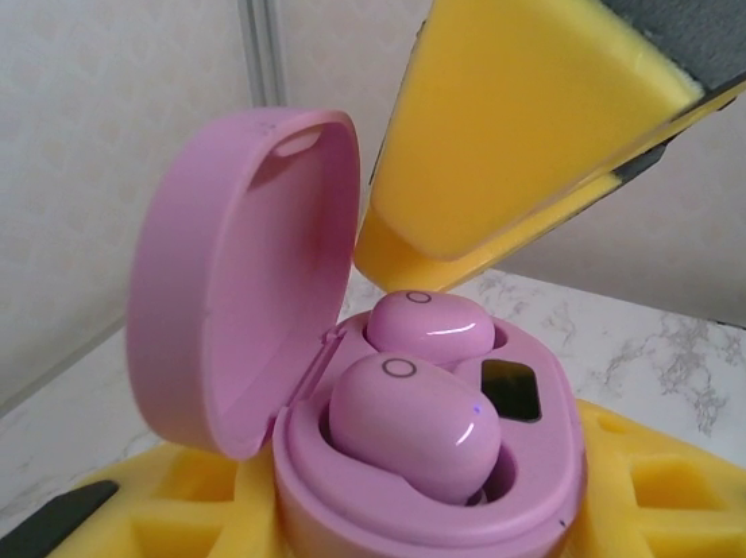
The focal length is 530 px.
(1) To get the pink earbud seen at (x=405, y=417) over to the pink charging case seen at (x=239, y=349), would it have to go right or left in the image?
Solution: left
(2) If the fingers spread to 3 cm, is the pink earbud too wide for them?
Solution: No
